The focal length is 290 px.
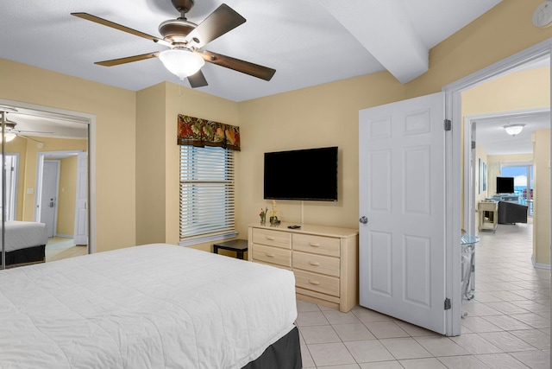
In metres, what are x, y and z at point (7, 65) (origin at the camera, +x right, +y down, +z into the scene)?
(-2.77, -1.23, 3.04)

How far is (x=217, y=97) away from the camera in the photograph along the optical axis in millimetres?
4418

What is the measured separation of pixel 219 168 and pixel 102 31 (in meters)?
2.31

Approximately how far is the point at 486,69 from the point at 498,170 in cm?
1237

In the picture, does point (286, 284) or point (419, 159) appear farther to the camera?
point (419, 159)

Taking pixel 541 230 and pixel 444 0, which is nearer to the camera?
pixel 444 0

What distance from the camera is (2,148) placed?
9.86 feet

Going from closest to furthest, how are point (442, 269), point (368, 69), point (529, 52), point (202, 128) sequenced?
1. point (529, 52)
2. point (442, 269)
3. point (368, 69)
4. point (202, 128)

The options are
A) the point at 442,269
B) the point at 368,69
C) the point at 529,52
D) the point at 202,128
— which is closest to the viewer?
the point at 529,52

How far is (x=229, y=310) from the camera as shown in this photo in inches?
60.4

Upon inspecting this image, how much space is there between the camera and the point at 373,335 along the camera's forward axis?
8.61 ft

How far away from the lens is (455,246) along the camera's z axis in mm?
2545

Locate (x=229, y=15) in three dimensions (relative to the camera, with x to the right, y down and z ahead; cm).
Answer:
(-26, -94, 165)

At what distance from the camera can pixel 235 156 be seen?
4.74 m

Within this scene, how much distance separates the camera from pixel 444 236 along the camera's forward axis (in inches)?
101

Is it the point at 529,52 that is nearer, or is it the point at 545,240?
the point at 529,52

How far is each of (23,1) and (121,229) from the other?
2667 millimetres

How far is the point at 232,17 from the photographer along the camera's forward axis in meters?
1.67

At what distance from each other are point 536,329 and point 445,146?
1.88 meters

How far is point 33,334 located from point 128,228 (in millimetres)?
3091

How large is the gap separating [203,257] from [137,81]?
102 inches

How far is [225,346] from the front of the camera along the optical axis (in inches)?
58.0

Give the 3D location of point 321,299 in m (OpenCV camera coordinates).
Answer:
(0.51, 1.28, 3.29)
